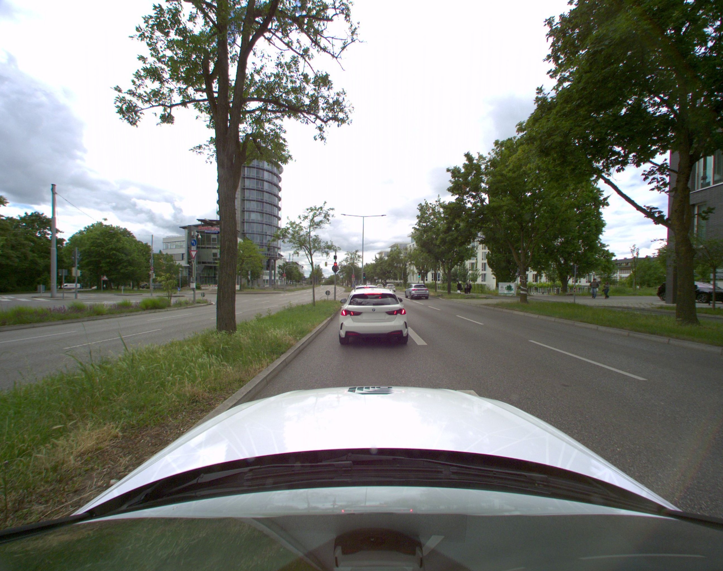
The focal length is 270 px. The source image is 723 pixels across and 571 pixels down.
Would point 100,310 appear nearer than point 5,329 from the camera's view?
No

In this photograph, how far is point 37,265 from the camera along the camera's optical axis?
5232 cm

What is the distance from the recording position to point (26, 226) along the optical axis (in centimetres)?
5500

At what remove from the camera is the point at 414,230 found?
34.0 m

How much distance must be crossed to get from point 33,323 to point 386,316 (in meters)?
15.2

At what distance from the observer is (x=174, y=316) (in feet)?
48.3

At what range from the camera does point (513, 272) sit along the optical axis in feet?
110

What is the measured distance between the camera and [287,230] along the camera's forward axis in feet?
52.5

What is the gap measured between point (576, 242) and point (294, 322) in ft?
102

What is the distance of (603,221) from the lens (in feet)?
91.6

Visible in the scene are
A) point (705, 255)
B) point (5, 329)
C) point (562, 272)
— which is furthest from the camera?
point (562, 272)

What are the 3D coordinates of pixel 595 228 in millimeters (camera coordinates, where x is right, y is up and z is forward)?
(23399, 5553, 27655)

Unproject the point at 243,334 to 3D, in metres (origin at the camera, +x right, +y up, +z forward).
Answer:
(-2.91, -1.18, 6.41)

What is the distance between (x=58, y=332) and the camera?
9.76 metres

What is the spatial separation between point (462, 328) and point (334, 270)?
15083 millimetres

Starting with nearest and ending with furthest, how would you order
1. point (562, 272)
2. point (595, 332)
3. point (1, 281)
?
point (595, 332)
point (562, 272)
point (1, 281)

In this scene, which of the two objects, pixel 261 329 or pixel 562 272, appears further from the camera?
pixel 562 272

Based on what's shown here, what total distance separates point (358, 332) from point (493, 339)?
3815 mm

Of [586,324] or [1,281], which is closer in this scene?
[586,324]

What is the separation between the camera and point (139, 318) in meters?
14.1

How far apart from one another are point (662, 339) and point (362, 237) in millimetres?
34051

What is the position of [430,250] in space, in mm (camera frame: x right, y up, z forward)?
(7940, 4051, 33650)

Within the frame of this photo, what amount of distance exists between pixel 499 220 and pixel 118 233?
61.7 m
